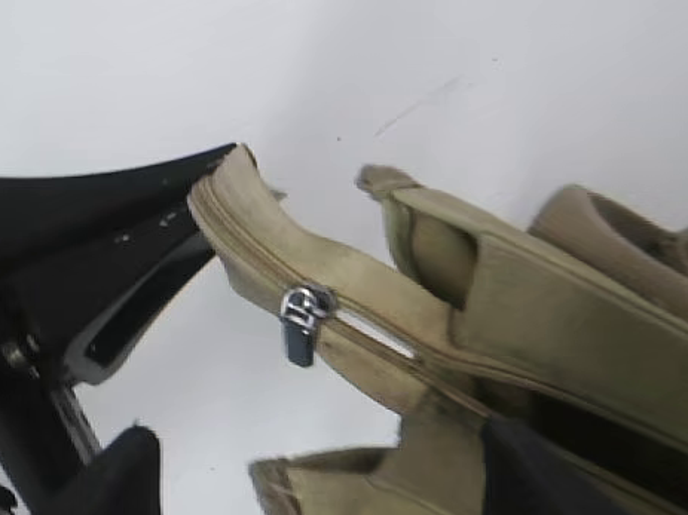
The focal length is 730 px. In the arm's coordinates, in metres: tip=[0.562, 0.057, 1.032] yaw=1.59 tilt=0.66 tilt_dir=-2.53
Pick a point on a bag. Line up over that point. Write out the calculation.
Bag: at (574, 327)
Where the gripper would land: (514, 431)
Offset right in the image ~ 0.039 m
Offset up in the image ~ 0.028 m
Image right, in the arm's axes = (cos(yaw), sin(yaw)) = (cos(1.59), sin(1.59)) = (-0.019, 1.000)
Image up, in the arm's axes = (-sin(yaw), cos(yaw)) = (-1.000, -0.019)
Move = offset right * image right + offset up * image up = 0.039 * (-0.019, 1.000) + 0.028 * (-1.000, -0.019) = (-0.029, 0.038) m
Target = tip + move = (0.562, 0.057) + (-0.029, 0.038) = (0.533, 0.095) m
Distance to move = sqrt((-0.029)**2 + 0.038**2) = 0.048 m
Already lined up (within 0.02 m)? 0.048 >= 0.02, so no
